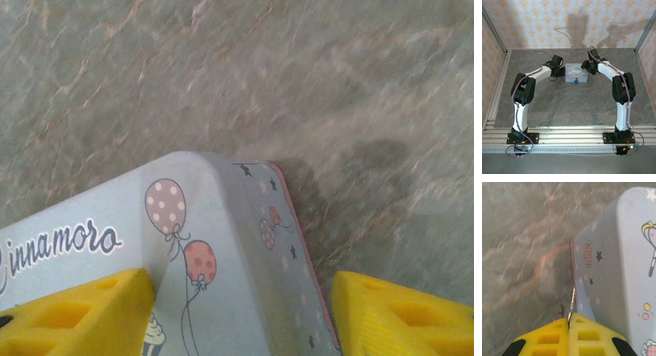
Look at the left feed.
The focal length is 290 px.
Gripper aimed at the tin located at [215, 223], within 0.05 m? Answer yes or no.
yes
